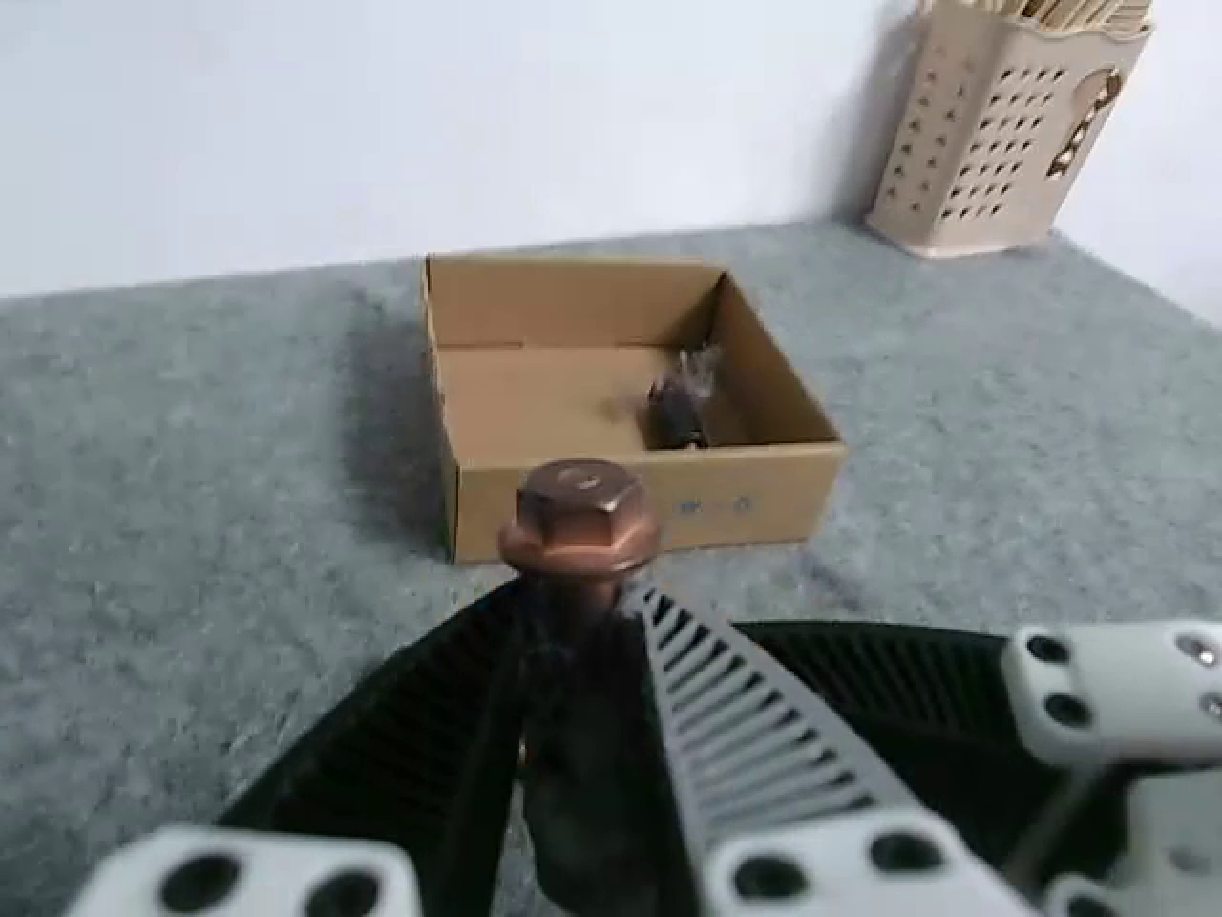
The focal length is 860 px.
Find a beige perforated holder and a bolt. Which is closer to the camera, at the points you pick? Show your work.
Beige perforated holder: at (1003, 125), depth ~ 55.4 cm
Bolt: at (577, 522), depth ~ 10.6 cm
Comparison: 10.6 < 55.4
Closer to the camera: bolt
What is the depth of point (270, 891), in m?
0.070
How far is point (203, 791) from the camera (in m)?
0.245
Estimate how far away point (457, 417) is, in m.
0.391
